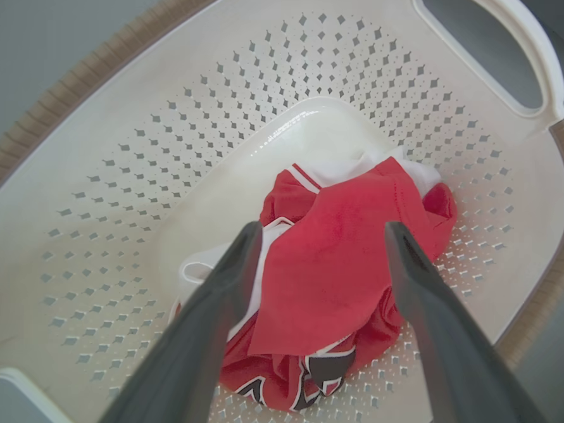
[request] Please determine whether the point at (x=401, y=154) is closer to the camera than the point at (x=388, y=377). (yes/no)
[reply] No
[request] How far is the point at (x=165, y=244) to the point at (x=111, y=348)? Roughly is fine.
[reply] 11 centimetres
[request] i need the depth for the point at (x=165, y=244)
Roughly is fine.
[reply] 30 centimetres
